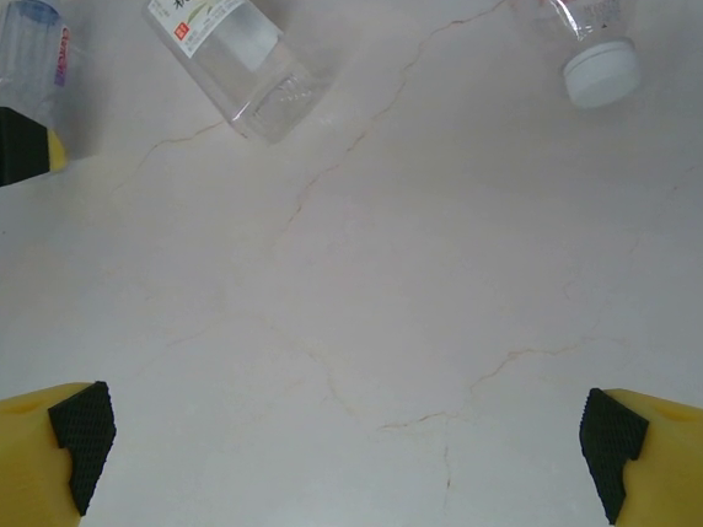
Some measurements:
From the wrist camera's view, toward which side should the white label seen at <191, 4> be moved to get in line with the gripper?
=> right
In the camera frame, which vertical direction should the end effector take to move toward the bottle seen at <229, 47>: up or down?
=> up
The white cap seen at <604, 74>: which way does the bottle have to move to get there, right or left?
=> right
